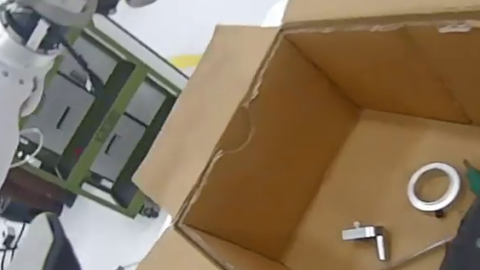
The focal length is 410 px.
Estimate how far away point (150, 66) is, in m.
2.022
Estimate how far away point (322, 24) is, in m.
0.376
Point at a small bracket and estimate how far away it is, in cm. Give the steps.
Pixel: (369, 235)
Edge pixels: (351, 226), (389, 248)
Span in the image = sqrt((389 - 351)**2 + (248 - 226)**2) = 44 px
Real span ~ 4.4 cm
Distance = focal length * real span / span in the image = 410 * 4.4 / 44 = 41.0 cm
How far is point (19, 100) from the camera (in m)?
0.451
